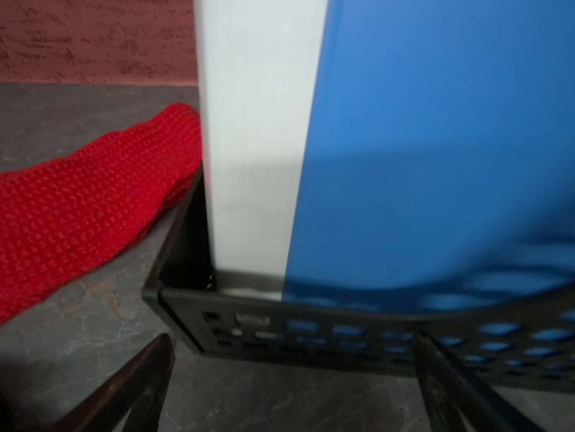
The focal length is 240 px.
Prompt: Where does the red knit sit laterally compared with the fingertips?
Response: Left 174 mm

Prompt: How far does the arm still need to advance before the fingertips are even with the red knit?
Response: 86 mm

